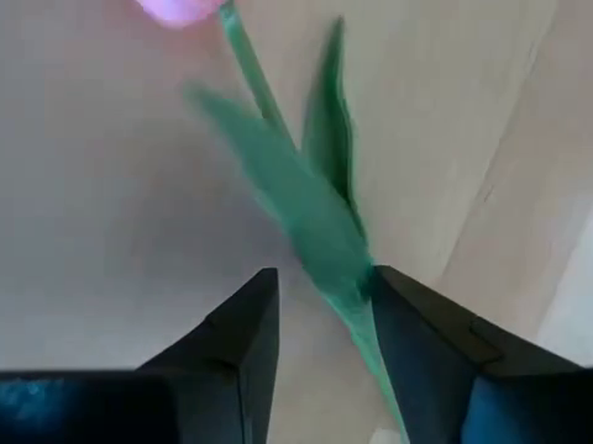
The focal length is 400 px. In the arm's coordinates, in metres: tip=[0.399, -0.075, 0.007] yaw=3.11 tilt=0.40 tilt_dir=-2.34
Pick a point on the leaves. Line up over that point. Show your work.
Leaves: at (360, 302)
Where the gripper would land: (306, 280)
Error right in the picture: about 0.015 m
Error up in the picture: about -0.007 m
Picture right, in the arm's axes = (cos(yaw), sin(yaw)) = (cos(3.11), sin(3.11)) = (-1.000, 0.032)
Picture up, in the arm's axes = (-sin(yaw), cos(yaw)) = (-0.032, -1.000)
Move = error right * picture right + error up * picture up = 0.015 * (-1.000, 0.032) + (-0.007) * (-0.032, -1.000) = (-0.015, 0.007) m
New position = tip + move = (0.399, -0.075) + (-0.015, 0.007) = (0.384, -0.068) m
Length of the move = sqrt((-0.015)^2 + 0.007^2) = 0.017 m
Already lined up (within 0.02 m)? 0.017 < 0.02, so yes
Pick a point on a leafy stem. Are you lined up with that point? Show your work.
Leafy stem: at (311, 202)
Where the gripper would land: (306, 280)
Error right in the picture: about 0.001 m
Error up in the picture: about 0.023 m
Picture right, in the arm's axes = (cos(yaw), sin(yaw)) = (cos(3.11), sin(3.11)) = (-1.000, 0.032)
Picture up, in the arm's axes = (-sin(yaw), cos(yaw)) = (-0.032, -1.000)
Move = error right * picture right + error up * picture up = 0.001 * (-1.000, 0.032) + 0.023 * (-0.032, -1.000) = (-0.002, -0.023) m
New position = tip + move = (0.399, -0.075) + (-0.002, -0.023) = (0.397, -0.098) m
Length of the move = sqrt((-0.002)^2 + (-0.023)^2) = 0.023 m
Lined up (within 0.02 m)? 0.023 >= 0.02, so no
